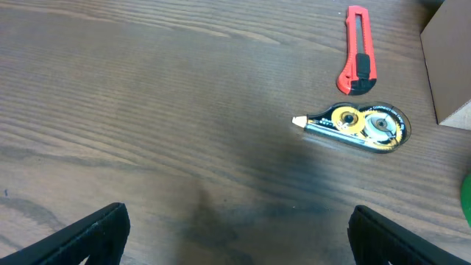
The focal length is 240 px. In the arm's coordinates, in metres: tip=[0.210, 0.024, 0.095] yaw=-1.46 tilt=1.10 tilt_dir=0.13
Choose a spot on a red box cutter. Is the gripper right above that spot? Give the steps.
Red box cutter: pixel (357, 78)
Where the gripper would land: (242, 260)
Error right in the image ~ 0.121 m
Error up in the image ~ 0.165 m
Image right, in the arm's axes = (cos(yaw), sin(yaw)) = (cos(-1.46), sin(-1.46)) = (0.111, -0.994)
Image up, in the arm's axes = (-sin(yaw), cos(yaw)) = (0.994, 0.111)
Move = error right * image right + error up * image up = 0.121 * (0.111, -0.994) + 0.165 * (0.994, 0.111) = (0.177, -0.102) m
New position = tip + move = (0.210, 0.024) + (0.177, -0.102) = (0.387, -0.078) m
Length of the move = sqrt(0.177**2 + (-0.102)**2) = 0.204 m
Lined up (within 0.02 m)? 0.204 >= 0.02, so no
